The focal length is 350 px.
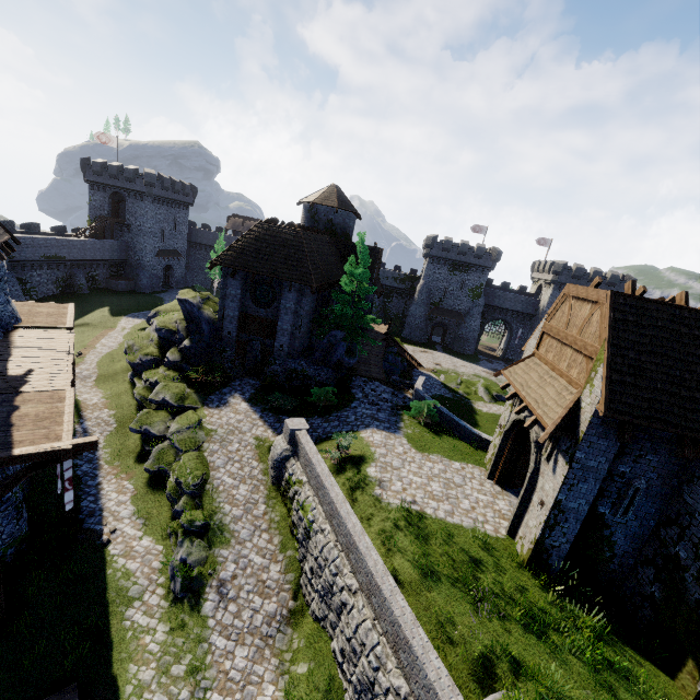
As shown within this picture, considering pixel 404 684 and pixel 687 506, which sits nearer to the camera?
pixel 404 684

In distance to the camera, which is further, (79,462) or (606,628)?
(79,462)

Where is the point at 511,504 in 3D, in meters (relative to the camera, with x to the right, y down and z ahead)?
(6.73, 6.46, 14.61)

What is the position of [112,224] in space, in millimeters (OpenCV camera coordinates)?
(-34154, -17980, 50250)

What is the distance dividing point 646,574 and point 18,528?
68.6 ft

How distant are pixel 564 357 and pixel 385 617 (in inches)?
397

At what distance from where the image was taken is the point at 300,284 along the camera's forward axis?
74.6 ft

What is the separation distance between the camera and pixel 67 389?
43.1ft

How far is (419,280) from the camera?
60.3m

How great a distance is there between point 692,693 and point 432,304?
52679mm

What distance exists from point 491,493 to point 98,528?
16572 mm

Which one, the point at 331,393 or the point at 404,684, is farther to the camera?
the point at 331,393

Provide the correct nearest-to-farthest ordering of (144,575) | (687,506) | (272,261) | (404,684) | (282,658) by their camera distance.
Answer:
(404,684) < (687,506) < (282,658) < (144,575) < (272,261)

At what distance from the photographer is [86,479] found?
17.0m

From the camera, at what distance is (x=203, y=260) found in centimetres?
6625

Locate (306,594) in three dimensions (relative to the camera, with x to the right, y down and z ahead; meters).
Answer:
(-1.59, 8.98, 12.86)

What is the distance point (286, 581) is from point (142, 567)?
549 cm

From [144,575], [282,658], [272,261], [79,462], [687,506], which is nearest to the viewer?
[687,506]

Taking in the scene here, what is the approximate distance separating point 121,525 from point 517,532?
15909 mm

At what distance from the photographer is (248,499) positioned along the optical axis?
16.1 metres

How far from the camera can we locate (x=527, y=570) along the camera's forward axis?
37.4 ft

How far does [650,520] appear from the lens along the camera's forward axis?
10562mm

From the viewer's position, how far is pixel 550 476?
1123cm
